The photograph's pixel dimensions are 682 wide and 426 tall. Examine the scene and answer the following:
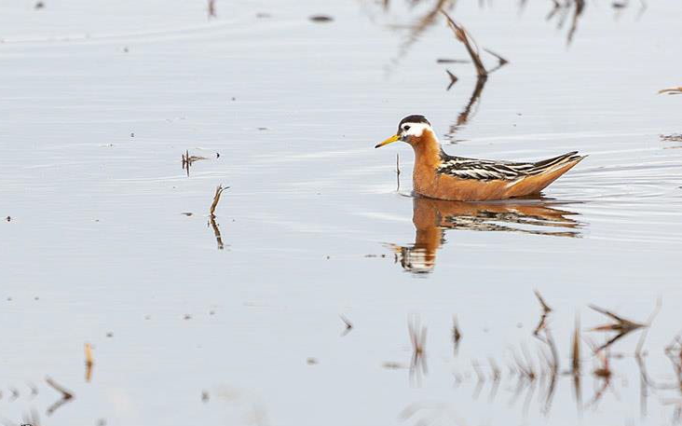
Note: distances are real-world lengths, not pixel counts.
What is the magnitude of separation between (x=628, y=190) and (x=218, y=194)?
12.3 ft

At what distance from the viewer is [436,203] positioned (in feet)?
44.6

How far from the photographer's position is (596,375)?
802 centimetres

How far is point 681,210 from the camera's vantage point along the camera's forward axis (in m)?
12.7

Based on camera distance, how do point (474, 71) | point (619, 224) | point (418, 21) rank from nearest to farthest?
point (619, 224), point (474, 71), point (418, 21)

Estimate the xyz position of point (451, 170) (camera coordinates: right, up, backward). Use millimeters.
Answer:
(942, 366, -13569)

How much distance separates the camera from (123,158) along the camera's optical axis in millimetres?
14544

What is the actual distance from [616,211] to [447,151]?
2683 millimetres

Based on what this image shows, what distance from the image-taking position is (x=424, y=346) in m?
8.53

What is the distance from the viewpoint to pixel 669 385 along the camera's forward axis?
7.87 m

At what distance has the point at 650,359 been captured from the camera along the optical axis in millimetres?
8323

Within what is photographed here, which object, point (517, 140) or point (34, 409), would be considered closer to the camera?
point (34, 409)

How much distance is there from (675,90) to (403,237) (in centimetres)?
522

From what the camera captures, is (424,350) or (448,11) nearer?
(424,350)

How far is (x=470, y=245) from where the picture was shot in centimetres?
1147

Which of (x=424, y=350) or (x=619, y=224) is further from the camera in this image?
(x=619, y=224)

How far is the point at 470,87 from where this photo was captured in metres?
18.5

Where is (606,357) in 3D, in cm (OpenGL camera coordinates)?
(135, -73, -806)

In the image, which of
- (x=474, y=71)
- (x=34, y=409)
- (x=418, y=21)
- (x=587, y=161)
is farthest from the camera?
(x=418, y=21)

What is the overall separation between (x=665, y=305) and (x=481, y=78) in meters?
9.67

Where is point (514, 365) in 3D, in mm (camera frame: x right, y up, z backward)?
(900, -791, -8219)

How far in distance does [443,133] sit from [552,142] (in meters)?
1.18

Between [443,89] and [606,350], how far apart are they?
10.0 metres
